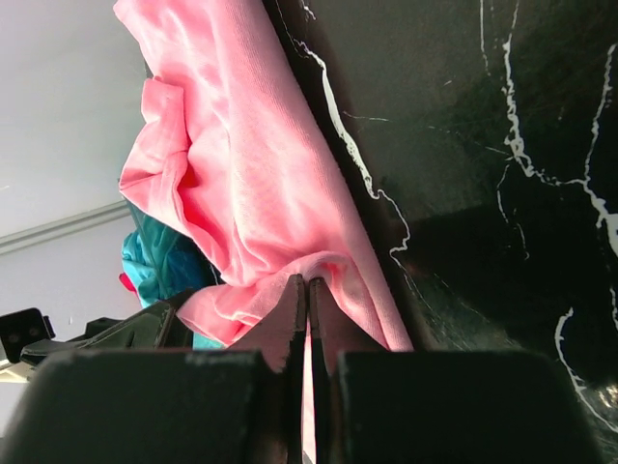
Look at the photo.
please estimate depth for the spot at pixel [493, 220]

9.1 centimeters

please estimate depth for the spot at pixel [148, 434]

3.0 centimeters

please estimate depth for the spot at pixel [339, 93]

12.8 centimeters

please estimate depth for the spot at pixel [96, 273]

81.9 centimeters

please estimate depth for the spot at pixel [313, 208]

15.1 centimeters

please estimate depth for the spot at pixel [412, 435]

3.0 centimeters

